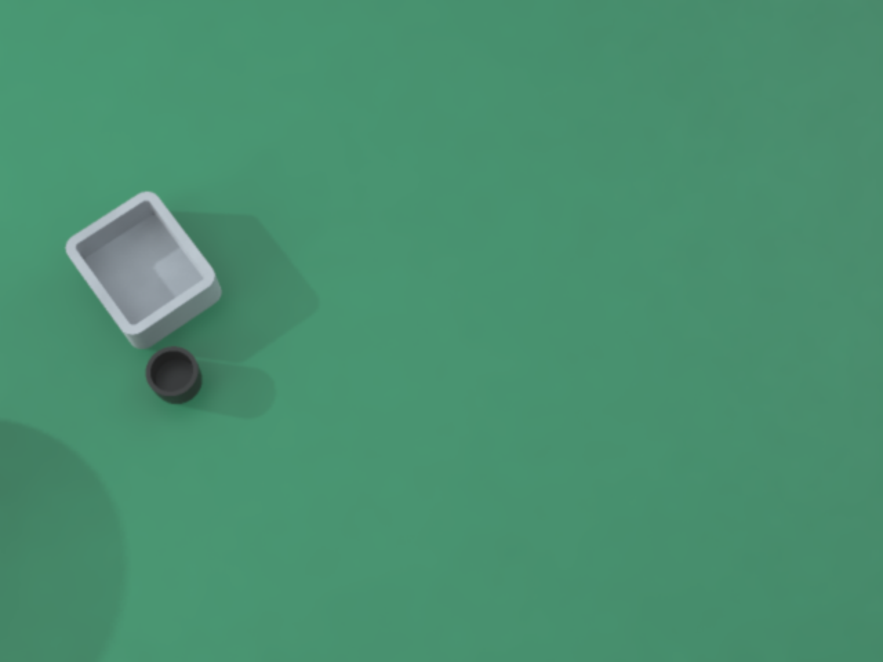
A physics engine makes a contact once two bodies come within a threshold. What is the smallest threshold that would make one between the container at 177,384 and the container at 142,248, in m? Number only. 0.013
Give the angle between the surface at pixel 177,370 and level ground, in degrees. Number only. 0
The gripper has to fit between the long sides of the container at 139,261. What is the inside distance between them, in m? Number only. 0.052
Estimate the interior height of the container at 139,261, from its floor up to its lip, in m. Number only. 0.021
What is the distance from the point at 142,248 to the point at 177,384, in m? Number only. 0.091
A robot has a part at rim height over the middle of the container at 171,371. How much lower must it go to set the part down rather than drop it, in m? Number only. 0.015
